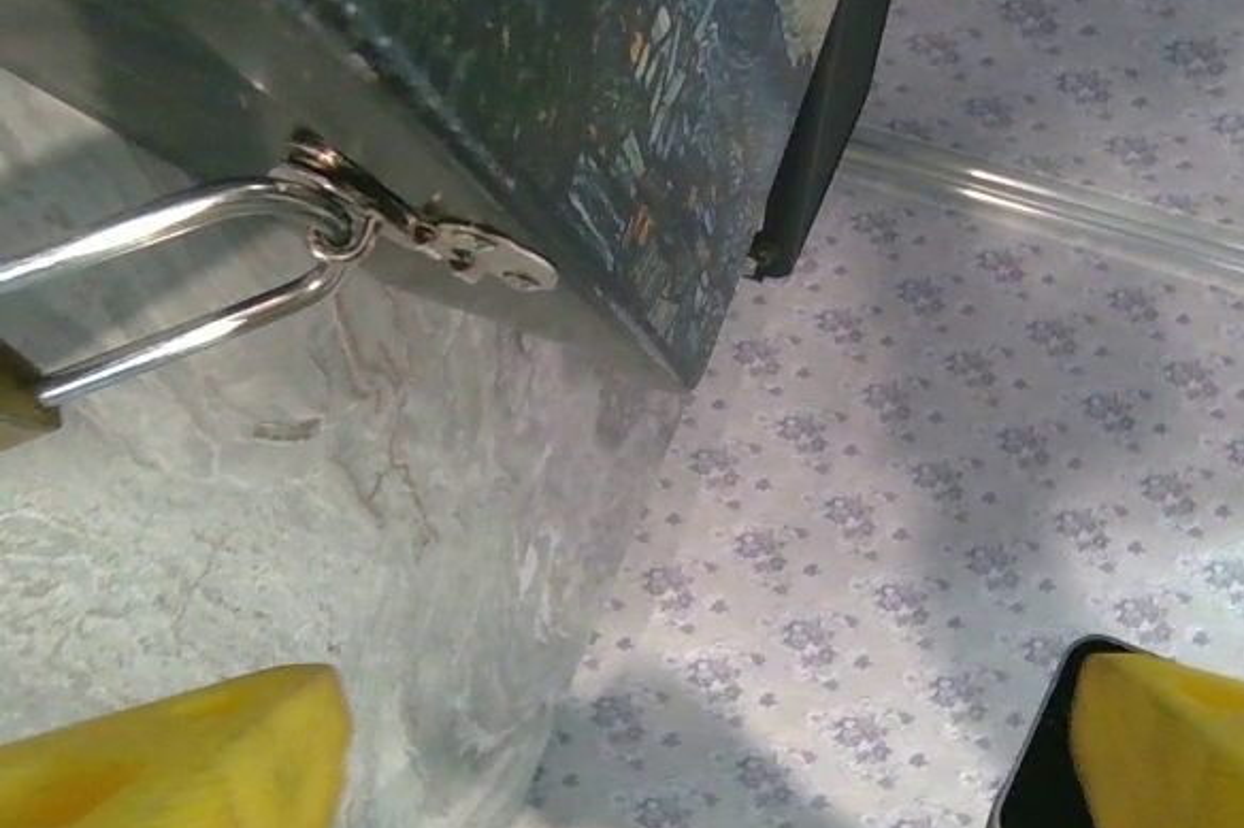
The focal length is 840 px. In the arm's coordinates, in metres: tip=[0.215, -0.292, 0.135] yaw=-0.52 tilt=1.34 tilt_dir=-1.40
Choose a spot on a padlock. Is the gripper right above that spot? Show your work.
Padlock: at (344, 228)
Spot straight below the gripper: (5, 421)
Error right in the image: about 0.037 m
Error up in the image: about 0.006 m
Image right, in the arm's axes = (cos(yaw), sin(yaw)) = (cos(-0.52), sin(-0.52)) = (0.868, -0.497)
Image up, in the arm's axes = (-sin(yaw), cos(yaw)) = (0.497, 0.868)
Move = error right * image right + error up * image up = 0.037 * (0.868, -0.497) + 0.006 * (0.497, 0.868) = (0.035, -0.013) m
New position = tip + move = (0.215, -0.292) + (0.035, -0.013) = (0.250, -0.305) m
Distance to move = sqrt(0.035^2 + (-0.013)^2) = 0.037 m
Lined up (within 0.02 m)? 0.037 >= 0.02, so no
